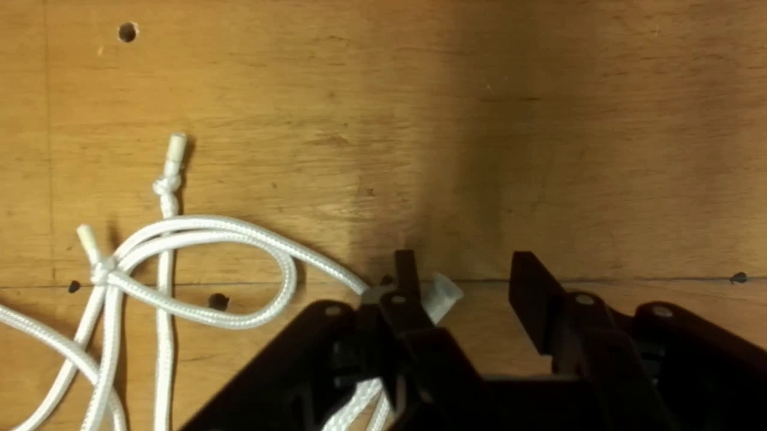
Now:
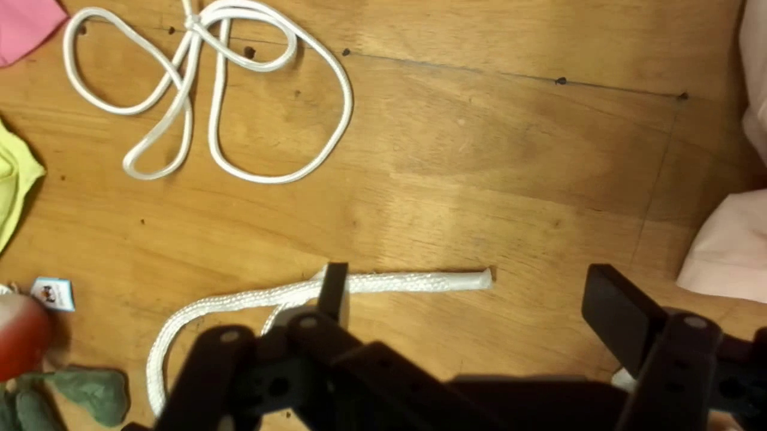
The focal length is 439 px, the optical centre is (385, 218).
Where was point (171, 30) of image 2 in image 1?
[73, 286]
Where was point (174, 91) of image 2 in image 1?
[85, 389]
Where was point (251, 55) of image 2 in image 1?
[223, 305]
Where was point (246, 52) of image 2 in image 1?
[212, 302]
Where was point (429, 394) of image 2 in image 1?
on the gripper
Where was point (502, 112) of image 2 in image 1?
hidden
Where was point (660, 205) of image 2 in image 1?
out of view
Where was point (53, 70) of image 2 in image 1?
out of view
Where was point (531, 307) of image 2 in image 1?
out of view
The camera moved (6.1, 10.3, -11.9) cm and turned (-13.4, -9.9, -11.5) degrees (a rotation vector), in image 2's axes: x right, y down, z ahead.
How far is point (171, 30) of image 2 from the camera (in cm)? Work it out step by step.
Same point in image 1: (73, 286)
Lens distortion: small
Corrected for the turn = (73, 286) rotated by (13.4, 9.9, 11.5) degrees = (177, 131)
Disparity in y = 131 - 30 = 101 px
Pixels from centre = 131 - 218 = -87 px
Depth = (focal length · move down - pixels from centre · move ahead) / disparity = (439 · 10.3 - (-87) · (-11.9)) / 101 = (4521.7 - 1035.3) / 101 = 3486.4 / 101 = 34.5 cm
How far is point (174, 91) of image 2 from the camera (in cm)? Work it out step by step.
Same point in image 1: (85, 389)
Lens distortion: small
Corrected for the turn = (85, 389) rotated by (13.4, 9.9, 11.5) degrees = (181, 222)
Disparity in y = 222 - 91 = 131 px
Pixels from centre = 222 - 218 = 4 px
Depth = (focal length · move down - pixels from centre · move ahead) / disparity = (439 · 10.3 - 4 · (-11.9)) / 131 = (4521.7 - (-47.6)) / 131 = 4569.3 / 131 = 34.9 cm
